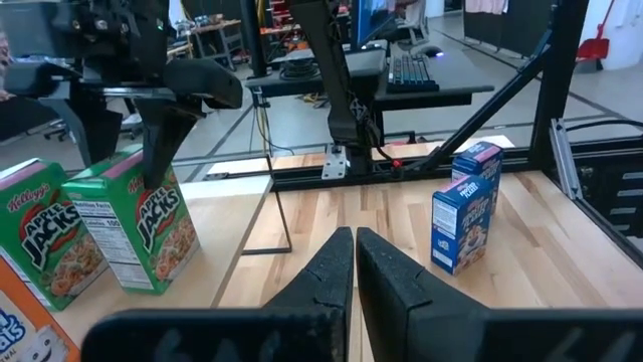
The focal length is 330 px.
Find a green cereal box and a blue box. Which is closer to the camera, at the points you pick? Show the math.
Green cereal box: at (137, 220), depth ≈ 27.3 cm
Blue box: at (460, 217), depth ≈ 40.5 cm
Depths: 27.3 < 40.5
Closer to the camera: green cereal box
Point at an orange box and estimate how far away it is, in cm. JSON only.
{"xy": [34, 340], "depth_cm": 20.7}
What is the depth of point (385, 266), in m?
0.075
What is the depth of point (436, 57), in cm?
134.8
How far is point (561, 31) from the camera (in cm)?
52.5
